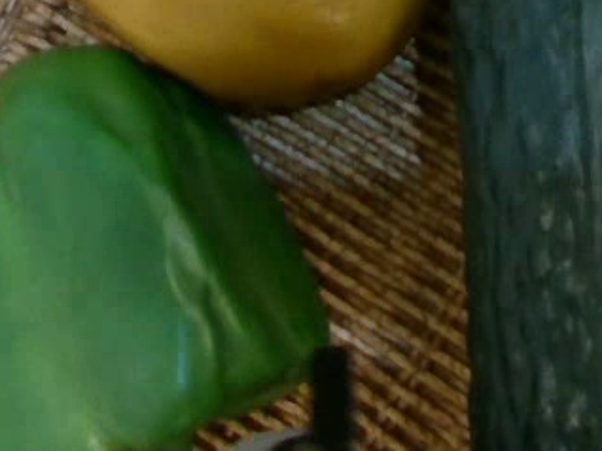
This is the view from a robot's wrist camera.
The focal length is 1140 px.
### At what distance from the camera does the cucumber at column 568, row 220 appear, in mm?
188 millimetres, roughly.

### the green pepper at column 86, row 277 or point column 440, row 192 nearer to camera
The green pepper at column 86, row 277, it seems.

### Less than 90 millimetres from the camera: is that where point column 211, row 36 is? Return a boolean.
False

### how much further back is point column 419, row 216 compared to point column 580, row 448
[mm]
Estimated 67 millimetres.

### please estimate depth for point column 248, row 260
[mm]
The camera is 212 millimetres from point column 248, row 260.

